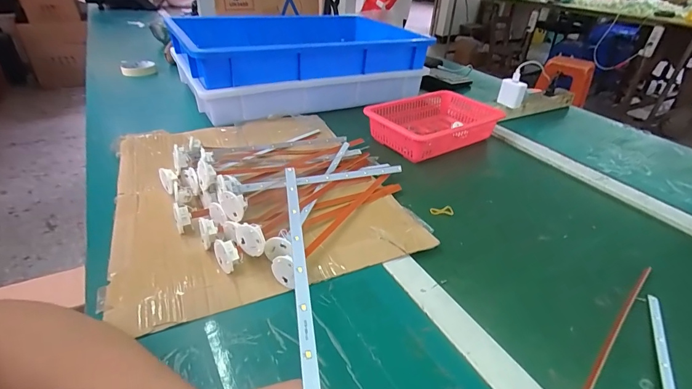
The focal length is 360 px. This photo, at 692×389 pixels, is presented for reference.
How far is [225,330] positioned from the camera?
1.165 ft

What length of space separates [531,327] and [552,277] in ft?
0.292

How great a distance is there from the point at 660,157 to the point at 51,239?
7.079 feet

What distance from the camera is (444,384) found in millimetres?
314

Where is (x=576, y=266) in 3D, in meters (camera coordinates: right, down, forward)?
(0.287, 0.089, 0.453)

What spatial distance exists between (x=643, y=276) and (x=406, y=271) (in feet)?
0.942

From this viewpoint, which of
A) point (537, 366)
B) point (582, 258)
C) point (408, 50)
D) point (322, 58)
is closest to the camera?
point (537, 366)

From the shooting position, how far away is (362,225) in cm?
48.3

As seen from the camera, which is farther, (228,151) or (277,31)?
(277,31)

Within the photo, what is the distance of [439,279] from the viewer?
423mm

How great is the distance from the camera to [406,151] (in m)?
0.684

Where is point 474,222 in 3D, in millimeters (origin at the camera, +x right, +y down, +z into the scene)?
(184, 40, 522)

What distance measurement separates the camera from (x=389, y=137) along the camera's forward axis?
2.291 ft

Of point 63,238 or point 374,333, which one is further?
point 63,238

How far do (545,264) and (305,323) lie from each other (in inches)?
13.82

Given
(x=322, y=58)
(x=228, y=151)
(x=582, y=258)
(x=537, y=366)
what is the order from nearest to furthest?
1. (x=537, y=366)
2. (x=582, y=258)
3. (x=228, y=151)
4. (x=322, y=58)

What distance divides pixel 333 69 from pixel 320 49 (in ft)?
0.210

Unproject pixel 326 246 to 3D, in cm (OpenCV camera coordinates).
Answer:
(-2.4, 6.3, 44.3)

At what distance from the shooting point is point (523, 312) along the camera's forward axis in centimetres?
39.3

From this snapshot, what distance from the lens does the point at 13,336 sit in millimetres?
273

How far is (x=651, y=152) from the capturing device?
0.748m

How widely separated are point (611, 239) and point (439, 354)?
0.338 meters

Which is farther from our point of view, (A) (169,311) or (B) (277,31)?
(B) (277,31)
